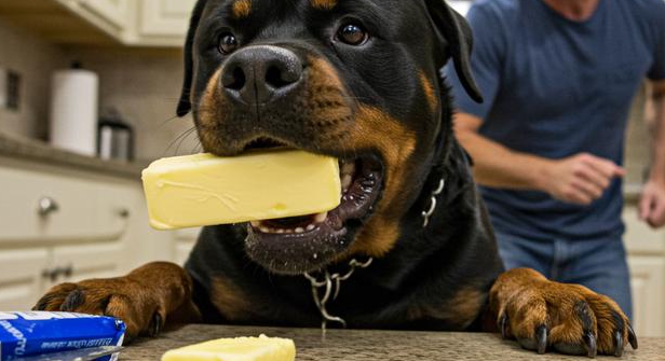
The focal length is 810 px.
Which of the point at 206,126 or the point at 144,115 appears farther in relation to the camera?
the point at 144,115

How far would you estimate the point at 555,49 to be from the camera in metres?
2.24

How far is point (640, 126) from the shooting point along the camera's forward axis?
4.82 m

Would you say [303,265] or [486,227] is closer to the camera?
[303,265]

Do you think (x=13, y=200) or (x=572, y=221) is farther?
(x=13, y=200)

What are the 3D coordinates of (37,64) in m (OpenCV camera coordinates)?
(-1.67, -0.66, 4.67)

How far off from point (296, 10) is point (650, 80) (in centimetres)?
168

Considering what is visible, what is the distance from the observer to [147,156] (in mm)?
5088

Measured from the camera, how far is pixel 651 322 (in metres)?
4.15

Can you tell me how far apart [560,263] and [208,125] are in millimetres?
1425

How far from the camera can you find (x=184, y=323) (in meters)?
1.27

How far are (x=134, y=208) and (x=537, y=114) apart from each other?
2.31 meters

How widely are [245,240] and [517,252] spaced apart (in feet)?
4.24

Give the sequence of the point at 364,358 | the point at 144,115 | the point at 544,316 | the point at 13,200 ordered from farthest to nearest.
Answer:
the point at 144,115
the point at 13,200
the point at 544,316
the point at 364,358

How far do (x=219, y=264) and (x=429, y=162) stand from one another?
15.2 inches

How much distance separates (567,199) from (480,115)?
0.39m

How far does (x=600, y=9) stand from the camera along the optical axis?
2.29 m

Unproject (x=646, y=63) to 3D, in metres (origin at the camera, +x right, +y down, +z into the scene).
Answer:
(0.91, -0.34, 2.32)

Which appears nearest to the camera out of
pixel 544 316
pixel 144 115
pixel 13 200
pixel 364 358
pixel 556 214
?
pixel 364 358

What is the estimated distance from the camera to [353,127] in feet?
3.68

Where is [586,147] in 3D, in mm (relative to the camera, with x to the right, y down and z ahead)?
(743, -97, 2335)

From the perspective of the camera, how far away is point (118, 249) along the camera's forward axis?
3716 millimetres

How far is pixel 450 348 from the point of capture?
2.80ft
